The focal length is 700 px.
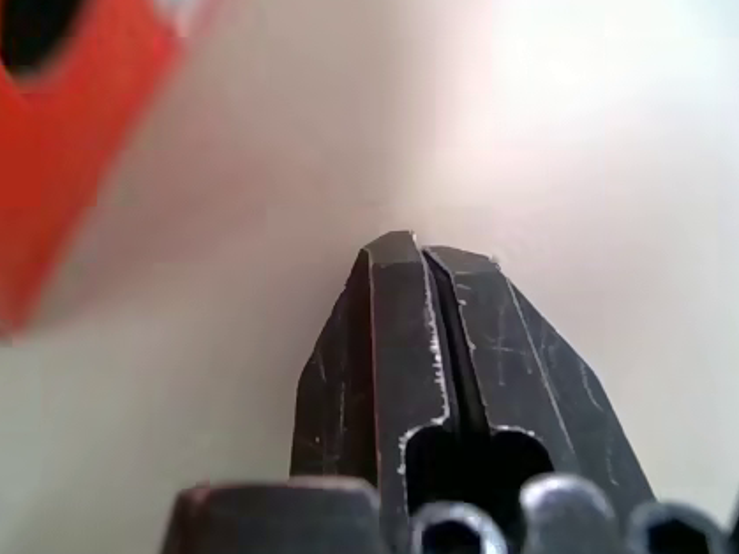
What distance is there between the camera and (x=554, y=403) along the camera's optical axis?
68 mm

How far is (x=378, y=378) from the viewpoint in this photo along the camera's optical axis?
0.068 metres

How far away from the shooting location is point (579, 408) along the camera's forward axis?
68 millimetres

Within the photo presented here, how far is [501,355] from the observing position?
0.072m

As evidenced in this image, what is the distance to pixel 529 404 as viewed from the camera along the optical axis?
6.7 centimetres

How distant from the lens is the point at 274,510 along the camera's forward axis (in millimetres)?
67

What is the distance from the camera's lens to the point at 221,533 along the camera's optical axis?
65mm

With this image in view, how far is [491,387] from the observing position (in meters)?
0.068

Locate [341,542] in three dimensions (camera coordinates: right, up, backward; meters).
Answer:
(-0.003, -0.024, -0.064)

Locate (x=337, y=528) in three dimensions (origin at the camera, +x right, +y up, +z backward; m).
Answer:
(-0.003, -0.023, -0.065)

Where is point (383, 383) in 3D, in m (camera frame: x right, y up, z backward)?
(0.001, -0.010, -0.068)

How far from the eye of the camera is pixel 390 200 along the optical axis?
112 mm
